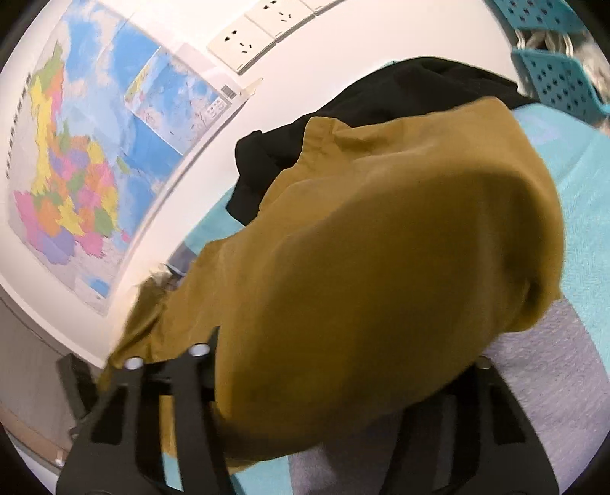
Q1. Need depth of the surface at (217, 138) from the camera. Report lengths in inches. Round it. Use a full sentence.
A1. The distance from the camera to the surface at (217, 138) is 15 inches.

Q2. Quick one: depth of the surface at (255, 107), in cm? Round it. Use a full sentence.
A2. The surface at (255, 107) is at a depth of 35 centimetres.

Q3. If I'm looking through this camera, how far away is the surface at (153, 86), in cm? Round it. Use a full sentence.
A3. Seen from the camera, the surface at (153, 86) lies at a depth of 29 centimetres.

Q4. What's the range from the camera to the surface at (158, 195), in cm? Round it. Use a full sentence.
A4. Relative to the camera, the surface at (158, 195) sits at a depth of 43 centimetres.

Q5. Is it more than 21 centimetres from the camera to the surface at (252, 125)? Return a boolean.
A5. True

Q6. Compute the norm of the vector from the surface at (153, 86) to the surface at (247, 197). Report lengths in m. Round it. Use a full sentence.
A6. The 3D distance between the surface at (153, 86) and the surface at (247, 197) comes to 0.30 metres.

